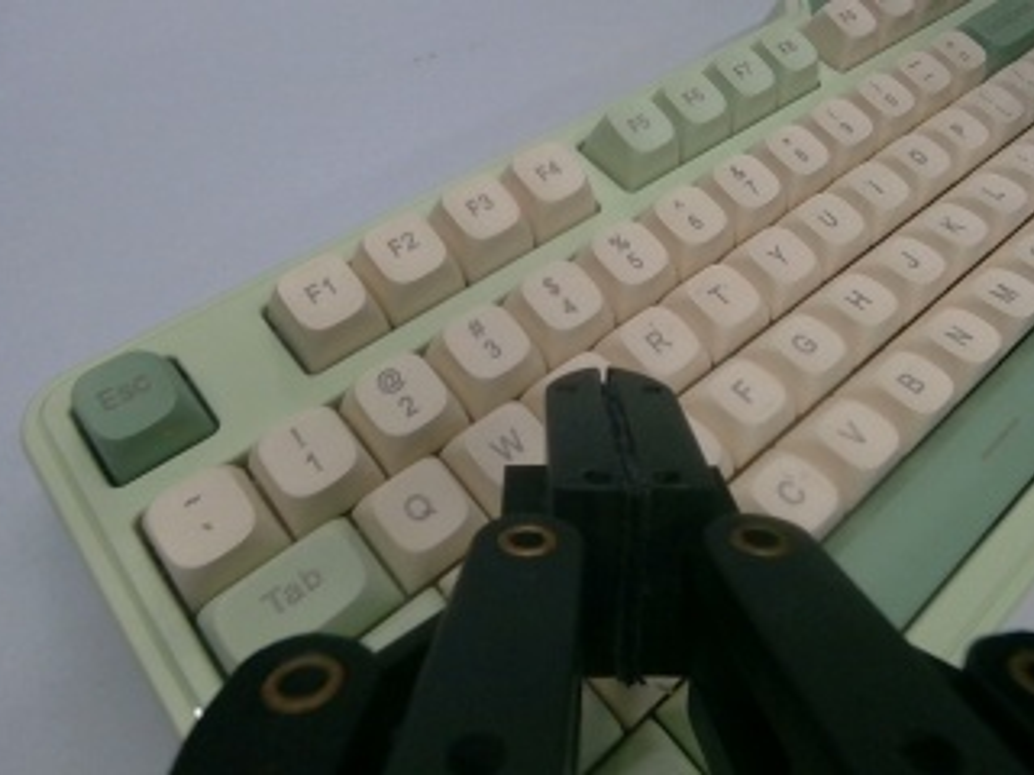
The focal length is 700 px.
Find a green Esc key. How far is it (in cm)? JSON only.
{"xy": [140, 414], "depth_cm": 11.7}
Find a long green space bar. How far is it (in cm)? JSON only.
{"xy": [1009, 437], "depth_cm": 13.2}
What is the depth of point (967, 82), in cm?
19.7
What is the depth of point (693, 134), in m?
0.172
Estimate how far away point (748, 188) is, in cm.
16.1
